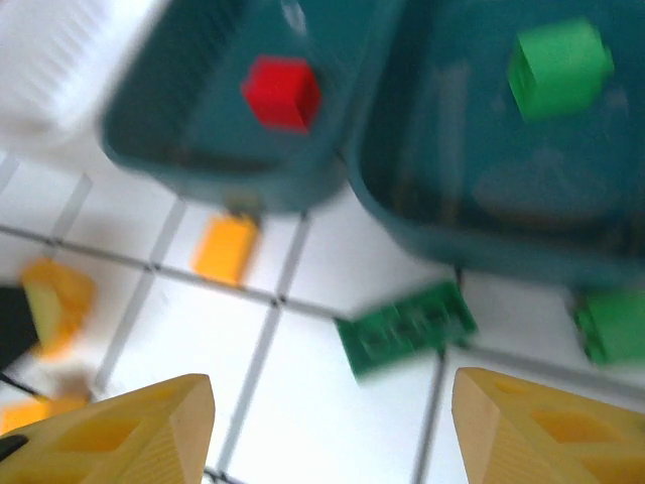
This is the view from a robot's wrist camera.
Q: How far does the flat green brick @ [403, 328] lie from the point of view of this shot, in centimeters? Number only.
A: 19.8
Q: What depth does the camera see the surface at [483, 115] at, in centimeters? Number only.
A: 25.3
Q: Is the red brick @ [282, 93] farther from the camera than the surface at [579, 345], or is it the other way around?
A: red brick @ [282, 93]
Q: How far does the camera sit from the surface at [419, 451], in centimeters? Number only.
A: 19.4
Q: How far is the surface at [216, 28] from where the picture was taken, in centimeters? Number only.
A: 32.3
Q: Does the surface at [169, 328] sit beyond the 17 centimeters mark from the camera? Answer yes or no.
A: Yes.
